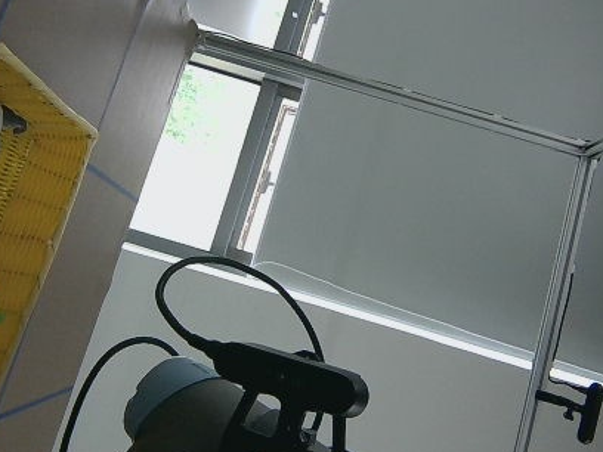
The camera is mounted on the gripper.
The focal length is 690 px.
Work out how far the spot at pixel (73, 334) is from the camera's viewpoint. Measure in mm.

It's 1295 mm away.

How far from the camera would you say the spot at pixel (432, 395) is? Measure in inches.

Roughly 95.2 in.

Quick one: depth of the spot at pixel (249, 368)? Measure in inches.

Around 16.3 in.

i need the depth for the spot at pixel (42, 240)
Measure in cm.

Around 83.2 cm.

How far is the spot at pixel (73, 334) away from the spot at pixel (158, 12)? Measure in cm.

Roughly 60.9 cm in a straight line.

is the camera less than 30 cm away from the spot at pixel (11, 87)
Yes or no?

no

